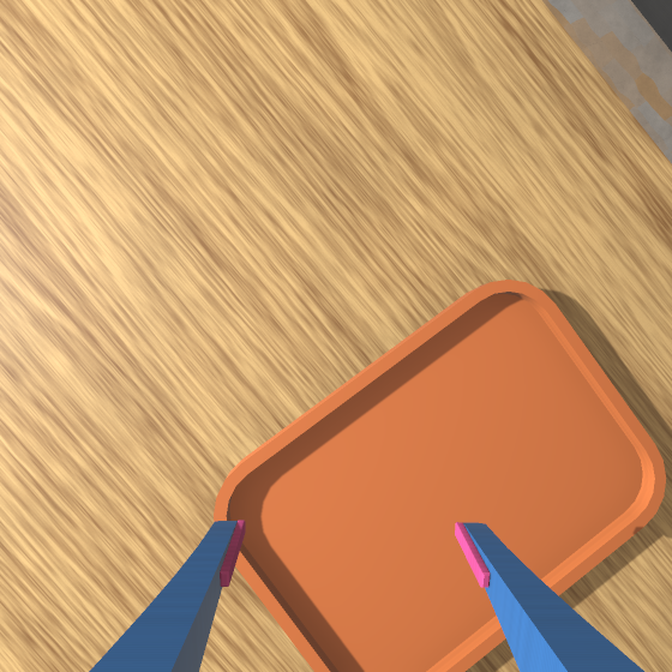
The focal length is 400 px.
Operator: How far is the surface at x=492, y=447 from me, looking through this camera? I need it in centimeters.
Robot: 22.8 centimeters
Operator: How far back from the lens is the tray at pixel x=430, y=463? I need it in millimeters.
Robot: 226 millimeters
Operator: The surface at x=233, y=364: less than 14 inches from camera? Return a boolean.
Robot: True
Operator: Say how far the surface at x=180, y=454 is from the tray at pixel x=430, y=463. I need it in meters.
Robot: 0.138 meters
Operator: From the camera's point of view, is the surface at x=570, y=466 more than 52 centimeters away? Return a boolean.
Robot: False
